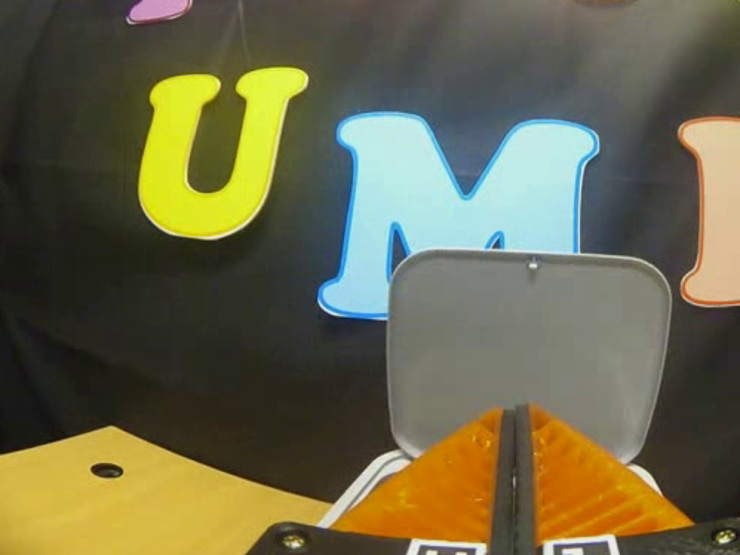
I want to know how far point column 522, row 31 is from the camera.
The camera is 21.2 in from point column 522, row 31.
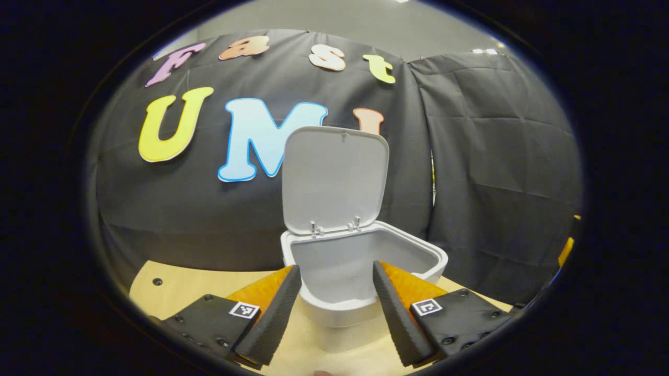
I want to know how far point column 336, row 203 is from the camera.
The camera is 12.9 in from point column 336, row 203.
